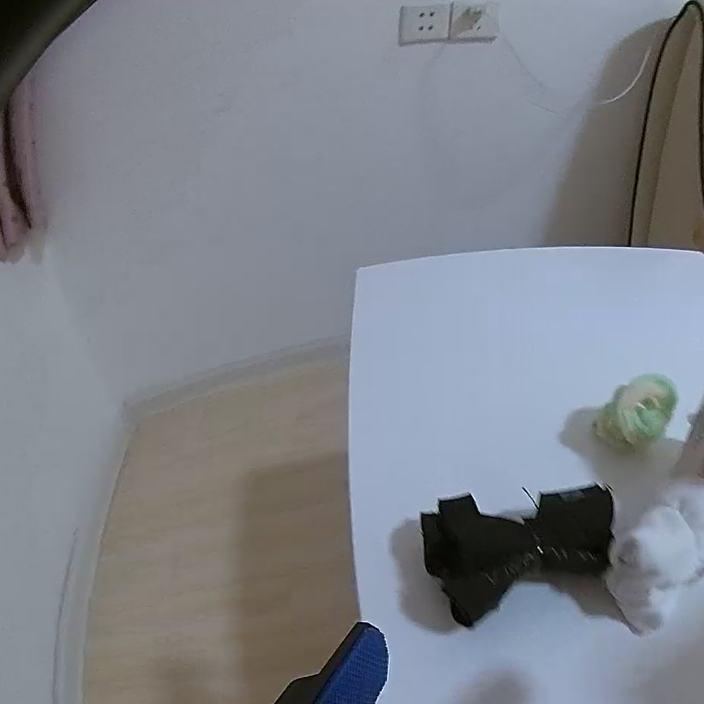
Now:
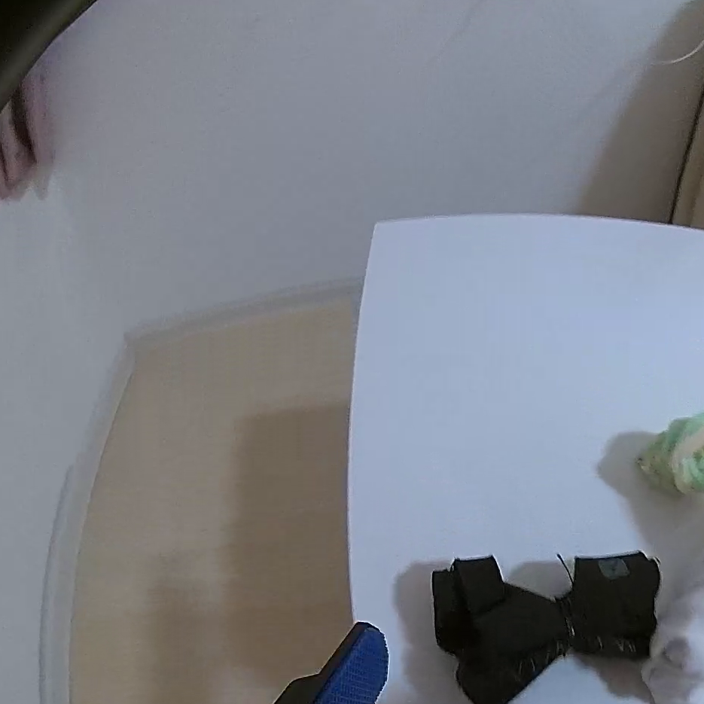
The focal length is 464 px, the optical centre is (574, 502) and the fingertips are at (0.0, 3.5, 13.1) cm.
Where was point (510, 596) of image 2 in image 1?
[485, 522]
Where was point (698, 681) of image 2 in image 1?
[653, 579]
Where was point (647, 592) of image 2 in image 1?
[602, 513]
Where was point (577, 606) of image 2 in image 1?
[542, 526]
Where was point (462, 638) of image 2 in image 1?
[446, 559]
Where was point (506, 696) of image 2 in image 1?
[485, 604]
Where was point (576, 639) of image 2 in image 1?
[544, 554]
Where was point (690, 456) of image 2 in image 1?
[631, 409]
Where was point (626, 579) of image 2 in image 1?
[582, 502]
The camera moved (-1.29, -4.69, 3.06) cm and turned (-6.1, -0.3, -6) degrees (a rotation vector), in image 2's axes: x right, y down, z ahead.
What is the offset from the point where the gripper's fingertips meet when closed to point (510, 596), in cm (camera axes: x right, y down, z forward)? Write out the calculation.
Same point in image 1: (485, 522)
Lens distortion: small
With the camera's turn undone = (485, 522) rotated by (6.1, 0.3, 6) degrees = (488, 463)
Shift in y = 463 − 596 = -133 px
Pixels from centre = 463 − 502 = -39 px
Depth = (focal length × move down − pixels from centre × move ahead) ÷ shift = (464 × (-4.69) − (-39) × 3.06) ÷ (-133) = (-2176.16 − (-119.34)) ÷ (-133) = -2056.82 ÷ (-133) = 15.5 cm
Right of the camera = (x − centre x) × depth ÷ focal length = (510 − 574) × 15.5 ÷ 464 = -2.1 cm
Down from the camera = (y − centre y) × depth ÷ focal length = (596 − 502) × 15.5 ÷ 464 = 3.1 cm
From the fingertips = (right, down, depth) − fingertips = (-2.1, 3.1, 15.5) − (0.0, 3.5, 13.1) = (-2.1, -0.4, 2.4) cm
If I closed now, would that point be between the fingertips? no
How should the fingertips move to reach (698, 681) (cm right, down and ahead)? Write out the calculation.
Same point in image 1: (653, 579)
Lens distortion: too large to triangulate
Depth by eye ≈ 14.6 cm
Right of the camera ≈ 4.2 cm
Down from the camera ≈ 6.1 cm
From the fingertips = (right, down, depth) − fingertips = (4.2, 6.1, 14.6) − (0.0, 3.5, 13.1) = (4.2, 2.6, 1.5) cm
If I closed now, would that point be between the fingertips? no
